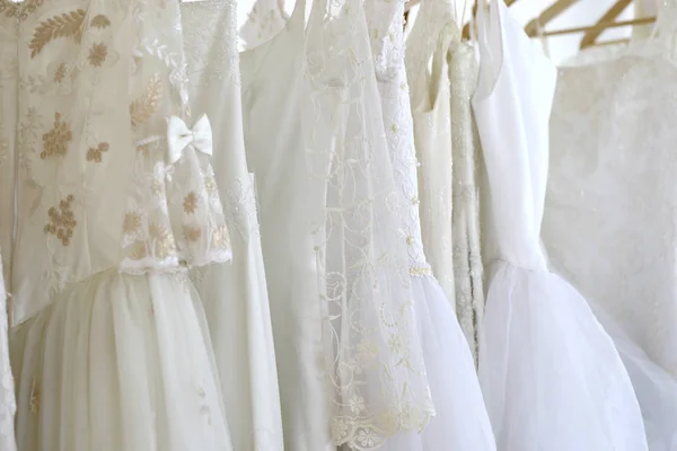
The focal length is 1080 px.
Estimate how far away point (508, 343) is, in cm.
200.3
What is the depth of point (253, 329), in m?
1.518
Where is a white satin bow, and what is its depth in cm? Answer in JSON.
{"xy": [188, 136], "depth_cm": 145.2}
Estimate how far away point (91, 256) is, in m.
1.497
